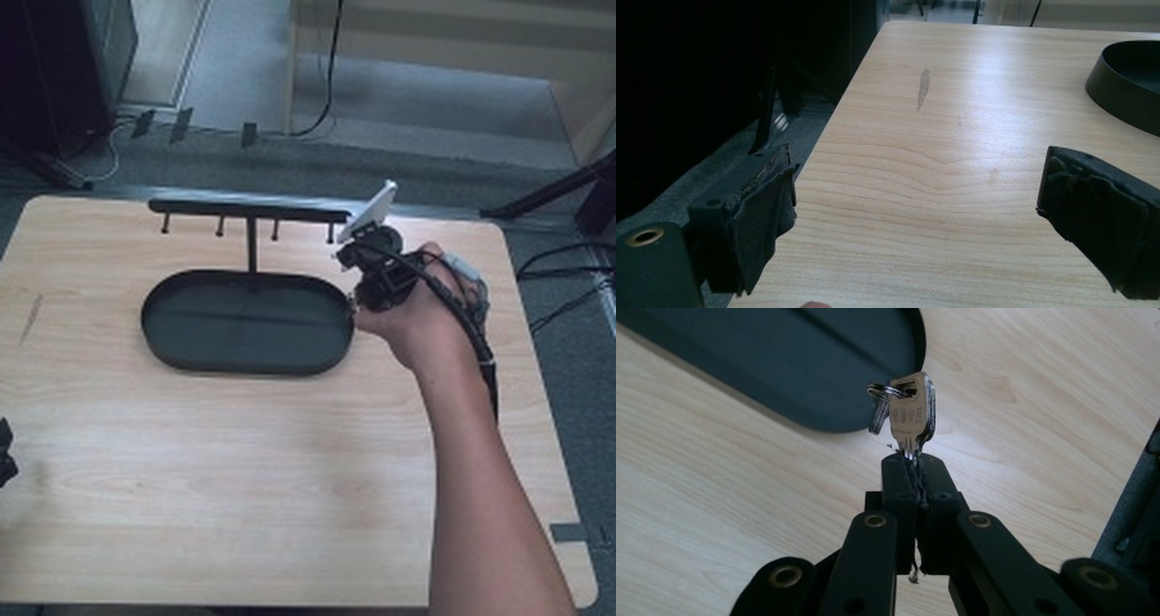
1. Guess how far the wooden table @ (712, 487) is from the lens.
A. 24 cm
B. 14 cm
A
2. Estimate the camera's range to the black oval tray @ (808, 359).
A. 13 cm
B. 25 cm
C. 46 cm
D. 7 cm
B
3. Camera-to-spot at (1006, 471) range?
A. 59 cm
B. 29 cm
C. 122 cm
B
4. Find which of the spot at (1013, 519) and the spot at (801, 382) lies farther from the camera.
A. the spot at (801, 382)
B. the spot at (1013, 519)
B
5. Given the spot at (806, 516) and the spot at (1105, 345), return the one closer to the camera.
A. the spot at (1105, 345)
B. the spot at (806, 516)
B
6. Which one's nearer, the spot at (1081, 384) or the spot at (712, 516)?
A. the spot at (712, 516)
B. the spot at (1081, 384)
A
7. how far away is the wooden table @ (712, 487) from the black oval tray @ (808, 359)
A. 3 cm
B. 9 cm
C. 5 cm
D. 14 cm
D
